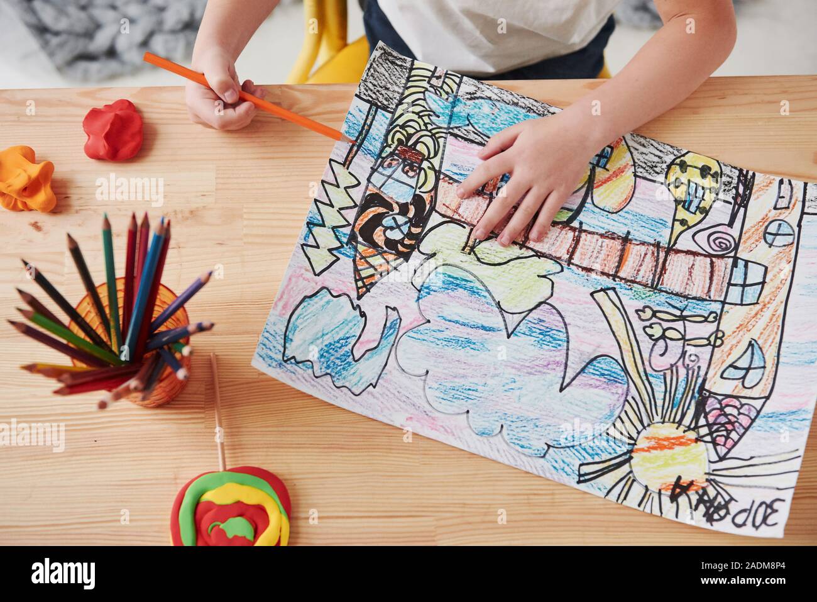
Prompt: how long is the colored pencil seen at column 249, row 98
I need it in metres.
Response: 0.189 metres

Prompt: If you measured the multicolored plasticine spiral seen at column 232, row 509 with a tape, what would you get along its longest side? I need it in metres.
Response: 0.090 metres

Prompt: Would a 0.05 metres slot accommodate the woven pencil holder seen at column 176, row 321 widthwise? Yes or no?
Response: No

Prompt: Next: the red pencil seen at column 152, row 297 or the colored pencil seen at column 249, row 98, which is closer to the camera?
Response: The red pencil

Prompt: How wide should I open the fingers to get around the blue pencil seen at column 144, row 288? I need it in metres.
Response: 0.007 metres

